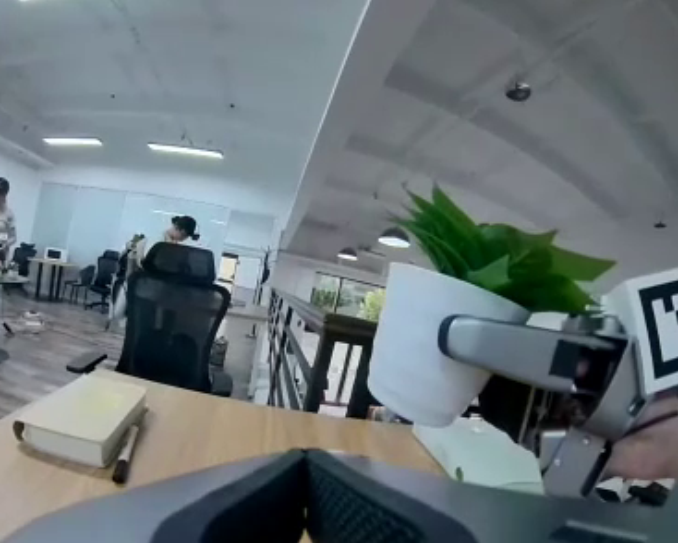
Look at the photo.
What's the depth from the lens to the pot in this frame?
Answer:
0.163 meters.
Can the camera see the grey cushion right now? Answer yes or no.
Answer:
No.
